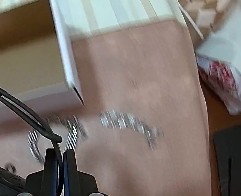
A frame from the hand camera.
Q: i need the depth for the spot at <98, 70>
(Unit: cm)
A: 27 cm
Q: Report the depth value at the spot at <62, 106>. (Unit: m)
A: 0.25 m
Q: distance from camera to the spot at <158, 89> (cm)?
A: 26 cm
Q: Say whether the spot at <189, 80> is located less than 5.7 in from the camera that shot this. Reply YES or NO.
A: NO
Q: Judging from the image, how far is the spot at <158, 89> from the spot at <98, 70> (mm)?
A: 78 mm
